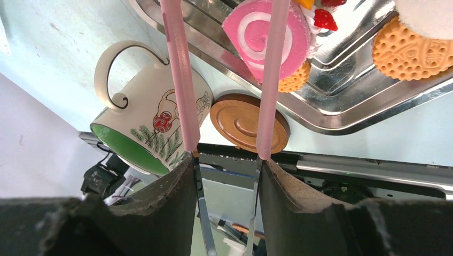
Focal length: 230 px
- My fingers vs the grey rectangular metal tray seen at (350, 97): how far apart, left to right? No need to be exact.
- Right: 4 in.
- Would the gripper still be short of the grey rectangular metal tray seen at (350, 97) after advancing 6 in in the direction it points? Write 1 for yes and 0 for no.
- 0
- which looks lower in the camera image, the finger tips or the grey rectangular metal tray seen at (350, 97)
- The finger tips.
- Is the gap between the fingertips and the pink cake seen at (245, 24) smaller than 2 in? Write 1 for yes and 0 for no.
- 0
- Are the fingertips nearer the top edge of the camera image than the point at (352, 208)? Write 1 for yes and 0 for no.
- 1.
